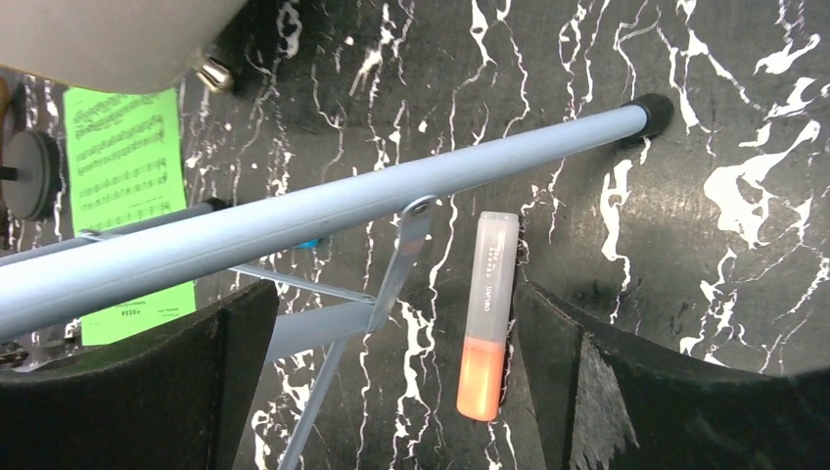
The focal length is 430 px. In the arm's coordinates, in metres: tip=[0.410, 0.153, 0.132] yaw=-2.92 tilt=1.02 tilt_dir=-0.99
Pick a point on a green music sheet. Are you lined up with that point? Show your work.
Green music sheet: pixel (122, 126)
Spot straight below the gripper: (489, 277)
Gap right in the image ≈ -0.396 m
Gap up in the image ≈ 0.151 m
Image right, in the arm's axes = (cos(yaw), sin(yaw)) = (cos(-2.92), sin(-2.92)) = (-0.976, -0.220)
Image up, in the arm's axes = (-sin(yaw), cos(yaw)) = (0.220, -0.976)
Move = gap right × image right + gap up × image up = -0.396 × (-0.976, -0.220) + 0.151 × (0.220, -0.976) = (0.420, -0.060) m
Target = tip + move = (0.410, 0.153) + (0.420, -0.060) = (0.830, 0.093) m
Length of the move = √(0.420² + (-0.060)²) = 0.424 m
Lined up (within 0.02 m)? 0.424 ≥ 0.02, so no
